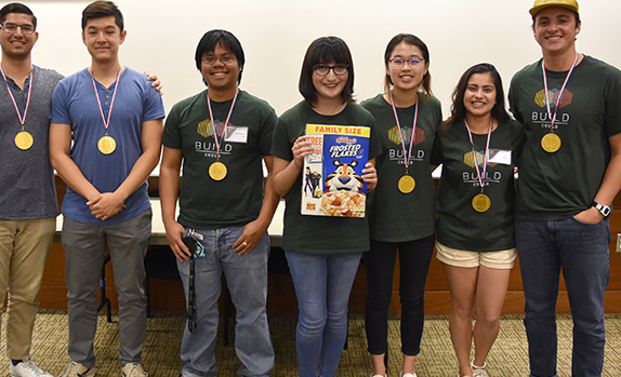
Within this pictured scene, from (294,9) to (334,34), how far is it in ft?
0.92

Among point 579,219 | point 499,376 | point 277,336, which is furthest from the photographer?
point 277,336

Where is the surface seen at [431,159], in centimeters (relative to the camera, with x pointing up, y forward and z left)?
(12, 213, -51)

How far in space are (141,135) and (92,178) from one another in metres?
0.27

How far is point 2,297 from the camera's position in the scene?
2162mm

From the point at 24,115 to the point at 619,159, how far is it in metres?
2.40

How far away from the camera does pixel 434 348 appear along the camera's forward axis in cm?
278

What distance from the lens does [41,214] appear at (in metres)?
2.14

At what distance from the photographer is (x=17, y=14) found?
2033mm

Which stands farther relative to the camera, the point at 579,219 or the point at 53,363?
the point at 53,363

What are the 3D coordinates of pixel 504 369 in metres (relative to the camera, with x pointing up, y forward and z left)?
(-0.93, 2.53, -0.99)

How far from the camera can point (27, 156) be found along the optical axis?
2095mm

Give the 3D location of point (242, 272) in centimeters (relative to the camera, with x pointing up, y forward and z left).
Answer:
(-36, 209, 29)

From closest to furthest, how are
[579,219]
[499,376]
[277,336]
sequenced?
1. [579,219]
2. [499,376]
3. [277,336]

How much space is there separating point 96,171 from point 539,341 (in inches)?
78.7

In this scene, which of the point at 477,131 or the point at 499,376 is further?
the point at 499,376

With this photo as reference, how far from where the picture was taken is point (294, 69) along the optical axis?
10.1 ft

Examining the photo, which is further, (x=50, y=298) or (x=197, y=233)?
(x=50, y=298)

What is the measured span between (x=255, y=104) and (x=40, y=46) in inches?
73.9

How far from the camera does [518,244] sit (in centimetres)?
208

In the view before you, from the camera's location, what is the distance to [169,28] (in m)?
3.01

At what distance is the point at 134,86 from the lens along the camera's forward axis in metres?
2.12

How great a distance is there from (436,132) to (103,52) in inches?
55.6
